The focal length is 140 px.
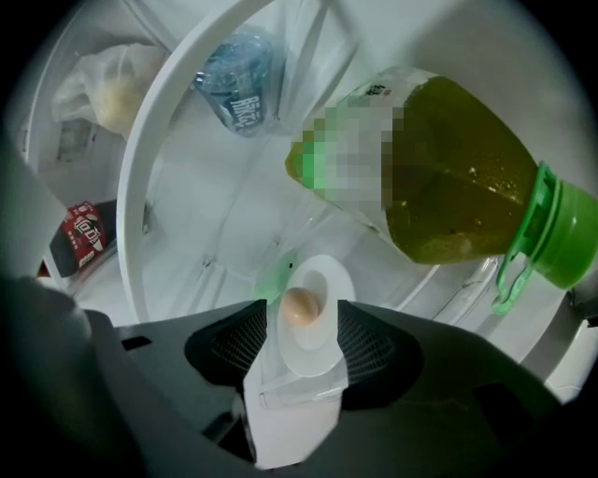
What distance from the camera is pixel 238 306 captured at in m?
0.078

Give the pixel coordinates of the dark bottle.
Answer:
(84,233)

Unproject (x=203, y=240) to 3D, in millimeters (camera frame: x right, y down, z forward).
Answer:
(-257, 9, 331)

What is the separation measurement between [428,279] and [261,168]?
12.81 inches

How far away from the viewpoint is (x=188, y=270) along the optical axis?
0.299 metres

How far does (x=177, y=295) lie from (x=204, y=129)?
0.359m

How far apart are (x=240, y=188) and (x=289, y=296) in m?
0.253

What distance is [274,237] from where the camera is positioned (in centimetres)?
36.1

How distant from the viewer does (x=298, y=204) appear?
328 millimetres

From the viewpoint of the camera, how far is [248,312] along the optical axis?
0.075 m

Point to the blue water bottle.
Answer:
(238, 79)

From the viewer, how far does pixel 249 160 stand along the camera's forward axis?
272mm

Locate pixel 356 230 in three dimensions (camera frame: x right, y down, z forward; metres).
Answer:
(0.074, -0.009, 0.178)

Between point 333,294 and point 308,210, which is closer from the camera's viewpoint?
point 333,294

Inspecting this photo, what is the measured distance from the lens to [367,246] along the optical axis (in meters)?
0.149

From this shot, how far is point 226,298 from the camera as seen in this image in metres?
0.304

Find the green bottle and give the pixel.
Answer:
(439, 177)

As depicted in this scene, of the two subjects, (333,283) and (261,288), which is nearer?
(333,283)

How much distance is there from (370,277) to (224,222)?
32.9 centimetres

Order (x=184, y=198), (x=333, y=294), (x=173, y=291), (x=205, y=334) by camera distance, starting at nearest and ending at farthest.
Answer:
1. (x=205, y=334)
2. (x=333, y=294)
3. (x=173, y=291)
4. (x=184, y=198)
